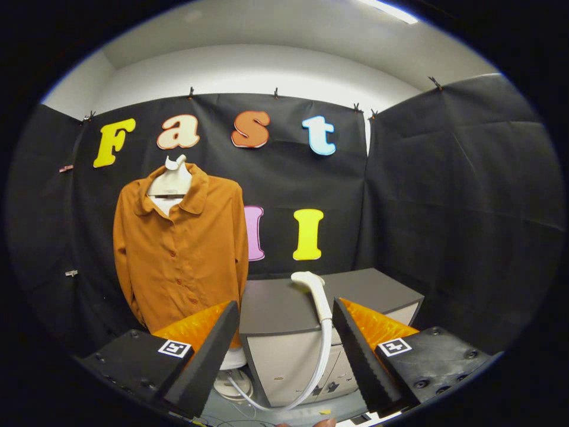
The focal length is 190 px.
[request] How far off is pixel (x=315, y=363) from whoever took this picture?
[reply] 14.5 inches
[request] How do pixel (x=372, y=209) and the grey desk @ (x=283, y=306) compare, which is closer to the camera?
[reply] the grey desk @ (x=283, y=306)
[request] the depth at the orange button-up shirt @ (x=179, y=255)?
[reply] 18.6 inches
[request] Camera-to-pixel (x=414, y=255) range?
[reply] 28.6 inches
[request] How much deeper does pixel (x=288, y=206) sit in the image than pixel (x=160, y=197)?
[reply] 20.3 inches
